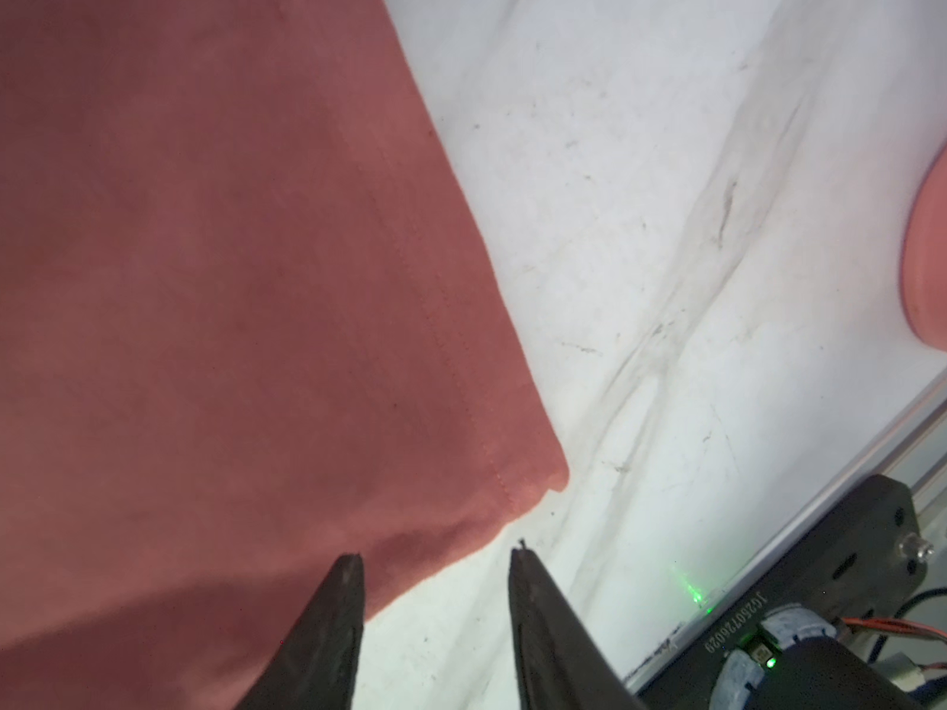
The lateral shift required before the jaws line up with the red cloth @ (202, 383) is 58 millimeters to the left.
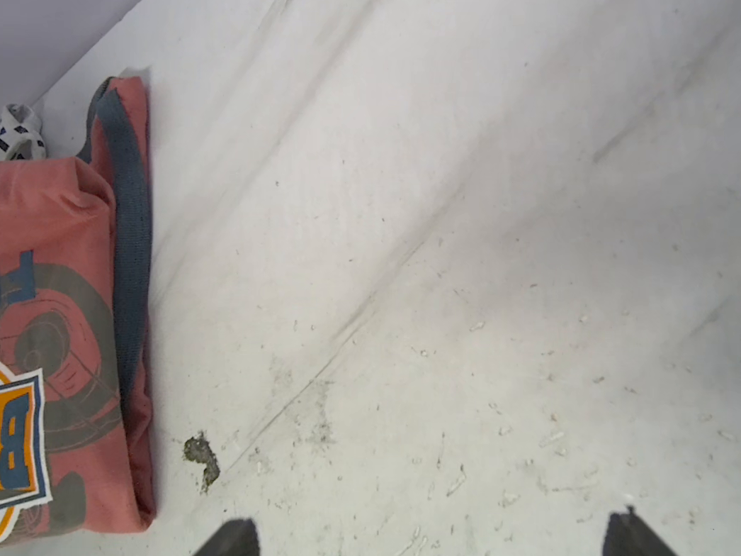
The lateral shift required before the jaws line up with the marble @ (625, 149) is 57 millimeters to the right.
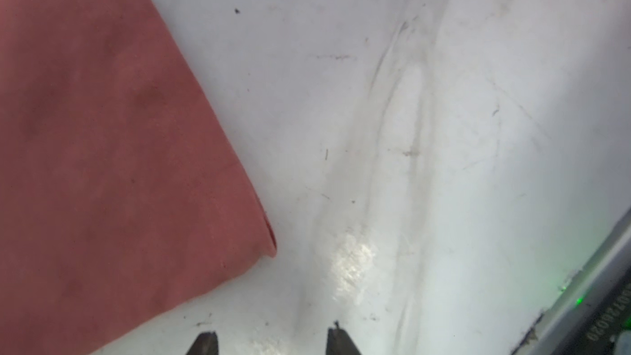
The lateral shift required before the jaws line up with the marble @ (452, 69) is 73 millimeters to the right.
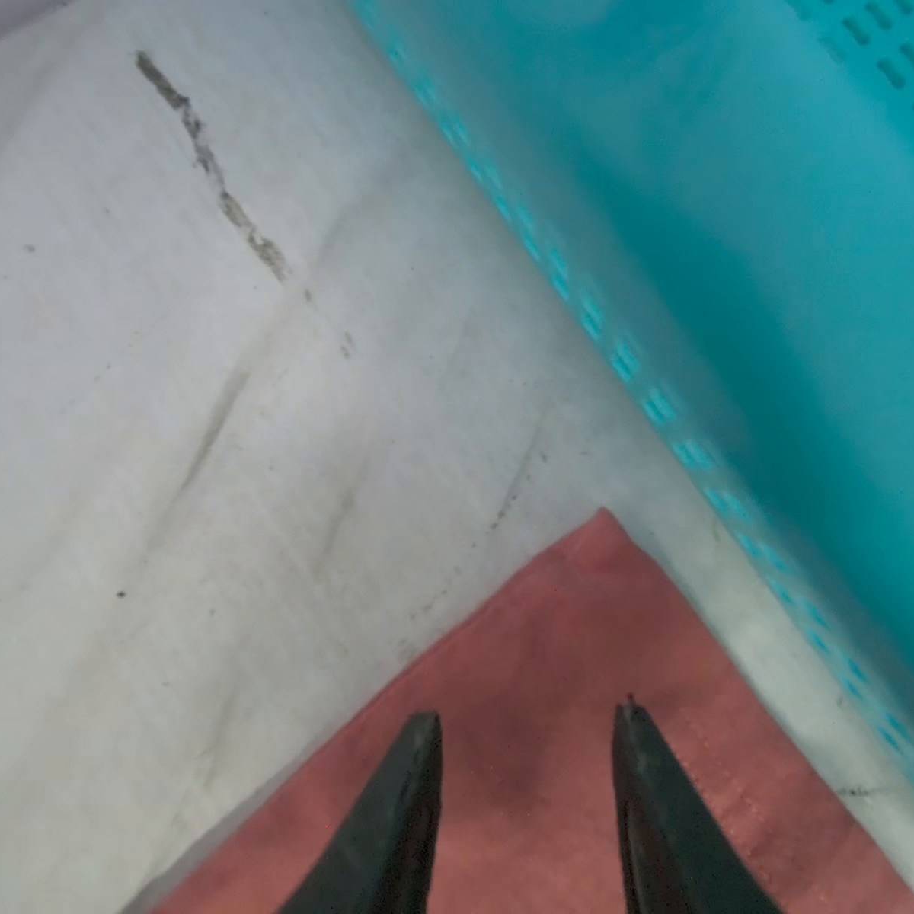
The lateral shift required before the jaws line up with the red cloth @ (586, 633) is 14 millimeters to the right.
